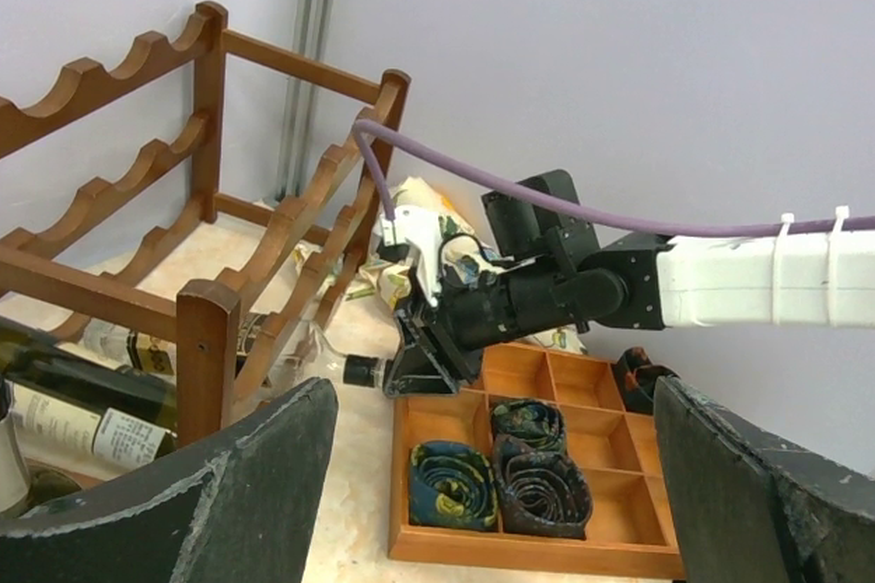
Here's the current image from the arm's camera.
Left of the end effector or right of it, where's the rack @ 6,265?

Left.

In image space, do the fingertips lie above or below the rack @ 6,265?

Below.

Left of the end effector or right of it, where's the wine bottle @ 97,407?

Left.

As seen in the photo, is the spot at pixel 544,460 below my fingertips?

Yes.

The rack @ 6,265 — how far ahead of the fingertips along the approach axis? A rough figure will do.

Approximately 14 centimeters.

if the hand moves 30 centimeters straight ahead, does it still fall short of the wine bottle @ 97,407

No.

